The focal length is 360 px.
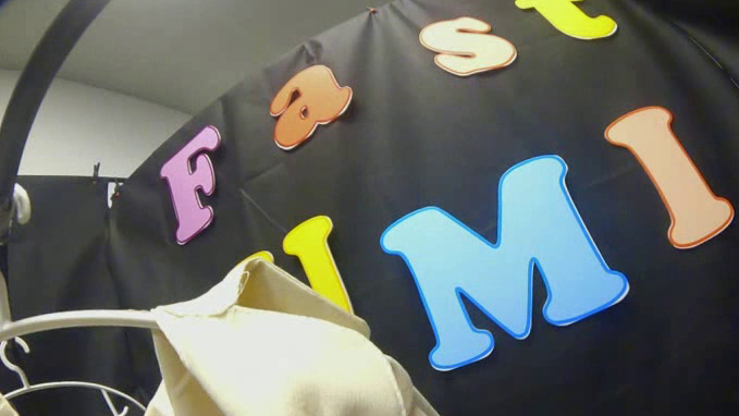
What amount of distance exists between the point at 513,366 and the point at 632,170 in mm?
432

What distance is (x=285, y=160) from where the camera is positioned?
78.8 centimetres

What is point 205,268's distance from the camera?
31.46 inches

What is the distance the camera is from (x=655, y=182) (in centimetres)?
44.4

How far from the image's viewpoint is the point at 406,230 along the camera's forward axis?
23.76 inches

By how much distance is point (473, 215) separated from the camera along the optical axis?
56.5 cm

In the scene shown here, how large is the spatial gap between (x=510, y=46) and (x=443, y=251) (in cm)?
54.0

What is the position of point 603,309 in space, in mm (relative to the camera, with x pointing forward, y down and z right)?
(431, 161, 365)

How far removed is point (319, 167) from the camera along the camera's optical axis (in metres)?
0.740

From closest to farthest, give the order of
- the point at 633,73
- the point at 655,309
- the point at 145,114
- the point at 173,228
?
the point at 655,309 < the point at 633,73 < the point at 173,228 < the point at 145,114

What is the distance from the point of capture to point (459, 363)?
49.5 centimetres

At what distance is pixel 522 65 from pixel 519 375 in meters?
0.670

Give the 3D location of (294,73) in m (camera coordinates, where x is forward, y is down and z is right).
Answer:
(0.863, -0.418, -0.202)

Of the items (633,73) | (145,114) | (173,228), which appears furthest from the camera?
(145,114)

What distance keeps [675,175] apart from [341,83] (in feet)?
2.384

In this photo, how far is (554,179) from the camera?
0.523 m

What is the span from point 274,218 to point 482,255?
1.478 ft

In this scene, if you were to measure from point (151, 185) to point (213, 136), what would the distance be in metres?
0.290

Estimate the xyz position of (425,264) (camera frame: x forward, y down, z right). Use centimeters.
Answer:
(57.0, 10.5, 9.3)

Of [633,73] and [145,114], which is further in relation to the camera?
[145,114]

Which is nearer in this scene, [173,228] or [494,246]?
[494,246]

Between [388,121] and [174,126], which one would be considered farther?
[174,126]

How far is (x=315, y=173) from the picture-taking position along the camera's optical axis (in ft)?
2.429
